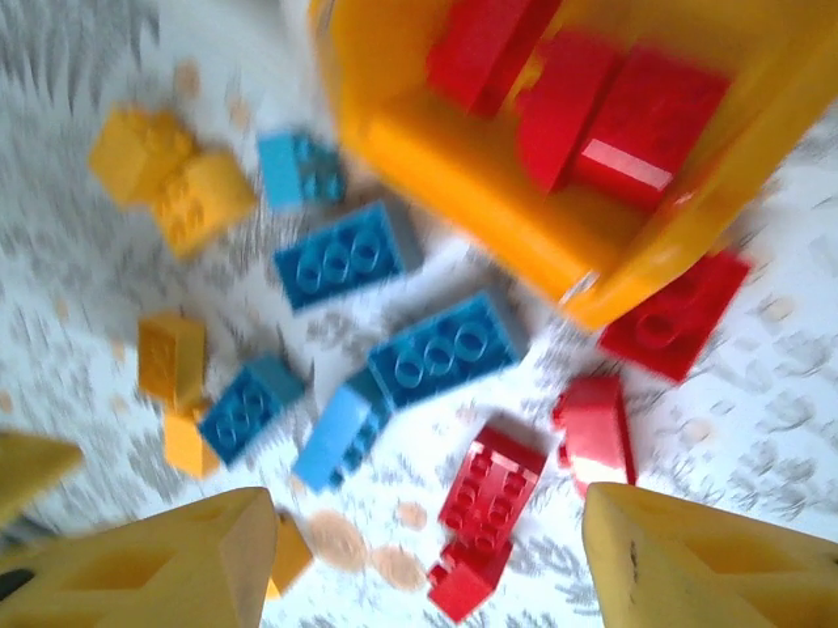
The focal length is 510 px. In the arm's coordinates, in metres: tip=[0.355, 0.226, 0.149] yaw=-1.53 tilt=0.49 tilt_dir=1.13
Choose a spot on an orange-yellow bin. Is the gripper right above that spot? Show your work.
Orange-yellow bin: at (485, 172)
Spot straight below the gripper: (562, 334)
Offset right in the image ≈ -0.021 m
Offset up in the image ≈ 0.065 m
Image right, in the arm's axes = (cos(yaw), sin(yaw)) = (cos(-1.53), sin(-1.53)) = (0.041, -0.999)
Image up, in the arm's axes = (-sin(yaw), cos(yaw)) = (0.999, 0.041)
Move = offset right · image right + offset up · image up = -0.021 · (0.041, -0.999) + 0.065 · (0.999, 0.041) = (0.064, 0.024) m
Goal = tip + move = (0.355, 0.226) + (0.064, 0.024) = (0.419, 0.250) m
Length of the move = √(0.064² + 0.024²) = 0.068 m
Lined up (within 0.02 m)? 0.068 ≥ 0.02, so no
